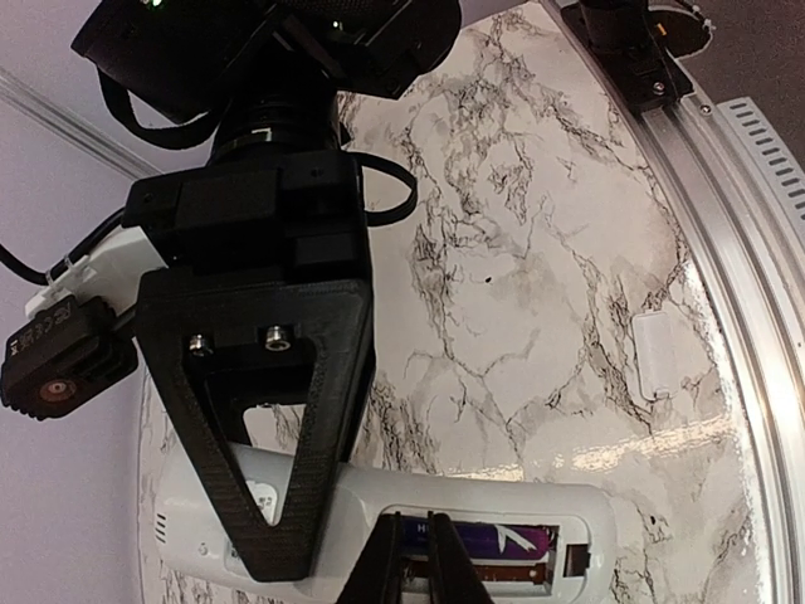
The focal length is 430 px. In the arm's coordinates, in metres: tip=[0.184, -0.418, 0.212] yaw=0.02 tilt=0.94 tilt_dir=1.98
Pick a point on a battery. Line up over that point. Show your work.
Battery: pixel (493, 542)
Going straight down, the gripper lands at: (418, 531)
Offset right in the image ~ 0.015 m
Offset up in the image ~ -0.005 m
Image right, in the arm's axes = (cos(yaw), sin(yaw)) = (cos(0.02), sin(0.02)) = (1.000, 0.020)
Image up, in the arm's axes = (-sin(yaw), cos(yaw)) = (-0.020, 1.000)
Move = offset right * image right + offset up * image up = 0.015 * (1.000, 0.020) + (-0.005) * (-0.020, 1.000) = (0.015, -0.005) m
Goal = tip + move = (0.184, -0.418) + (0.015, -0.005) = (0.199, -0.423) m
Length of the move = sqrt(0.015**2 + (-0.005)**2) = 0.016 m
Lined up already (within 0.02 m)? 0.016 < 0.02, so yes
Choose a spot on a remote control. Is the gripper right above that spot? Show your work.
Remote control: pixel (478, 497)
Going straight down, the gripper lands at: (418, 531)
Offset right in the image ~ 0.011 m
Offset up in the image ~ 0.008 m
Image right, in the arm's axes = (cos(yaw), sin(yaw)) = (cos(0.02), sin(0.02)) = (1.000, 0.020)
Image up, in the arm's axes = (-sin(yaw), cos(yaw)) = (-0.020, 1.000)
Move = offset right * image right + offset up * image up = 0.011 * (1.000, 0.020) + 0.008 * (-0.020, 1.000) = (0.011, 0.008) m
Goal = tip + move = (0.184, -0.418) + (0.011, 0.008) = (0.195, -0.410) m
Length of the move = sqrt(0.011**2 + 0.008**2) = 0.014 m
Lined up (within 0.02 m)? 0.014 < 0.02, so yes
